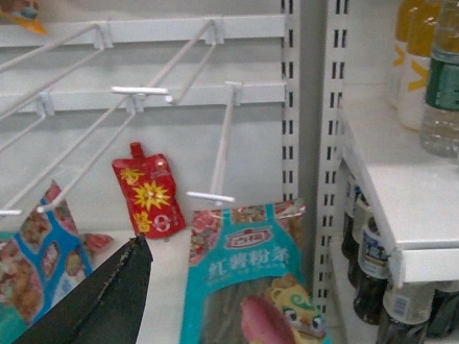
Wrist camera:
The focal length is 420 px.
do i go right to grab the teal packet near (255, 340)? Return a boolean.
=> False
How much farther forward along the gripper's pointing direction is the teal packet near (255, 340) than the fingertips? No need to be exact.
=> ~0.24 meters.
